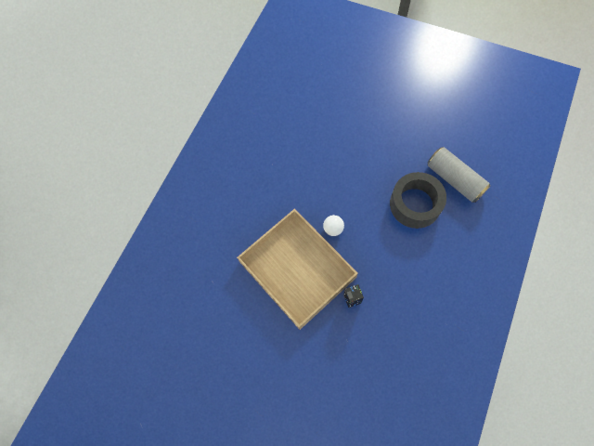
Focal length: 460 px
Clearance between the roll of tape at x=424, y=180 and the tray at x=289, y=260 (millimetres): 154 mm
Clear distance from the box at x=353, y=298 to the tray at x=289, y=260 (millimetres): 9 mm
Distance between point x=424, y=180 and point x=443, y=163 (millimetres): 59 mm
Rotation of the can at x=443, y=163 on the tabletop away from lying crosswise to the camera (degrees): 46 degrees
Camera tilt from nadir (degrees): 21 degrees
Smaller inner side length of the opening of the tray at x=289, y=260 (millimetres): 152 mm
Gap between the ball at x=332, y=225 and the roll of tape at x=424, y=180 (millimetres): 112 mm
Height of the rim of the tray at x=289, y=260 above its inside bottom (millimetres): 32 mm
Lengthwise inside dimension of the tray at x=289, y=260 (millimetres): 184 mm
